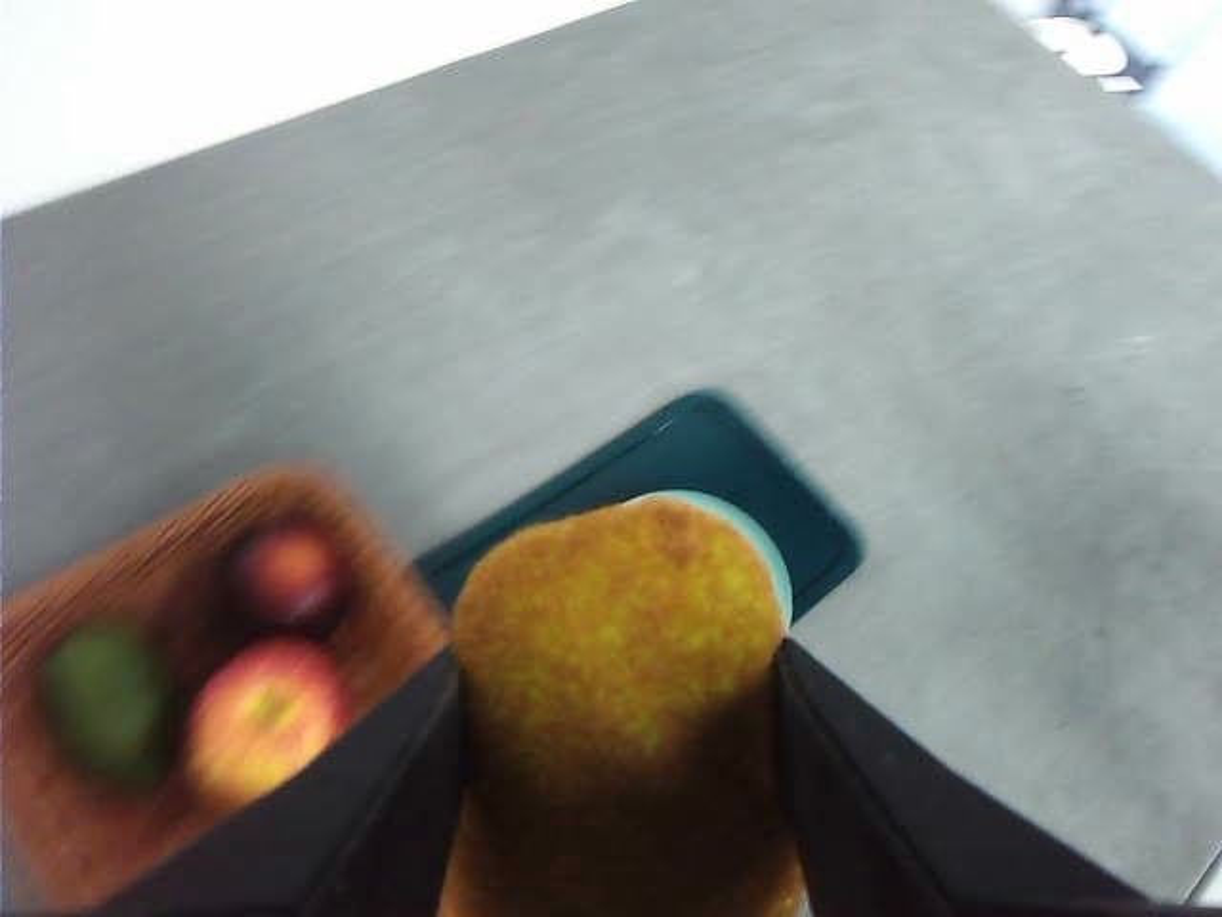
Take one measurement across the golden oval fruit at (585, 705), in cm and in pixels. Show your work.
Real span ≈ 3.9 cm
Opposite edges: (468, 705), (770, 705)
Span in the image = 770 - 468 = 302 px
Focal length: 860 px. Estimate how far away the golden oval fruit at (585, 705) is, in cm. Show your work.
Distance from the camera = focal length × real span / span in the image = 860 × 3.9 / 302 = 11.1 cm
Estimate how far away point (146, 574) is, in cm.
43.3
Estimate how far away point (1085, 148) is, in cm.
82.4
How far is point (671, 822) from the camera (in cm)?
10.8
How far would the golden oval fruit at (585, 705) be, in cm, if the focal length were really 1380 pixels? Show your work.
Distance from the camera = focal length × real span / span in the image = 1380 × 3.9 / 302 = 17.8 cm
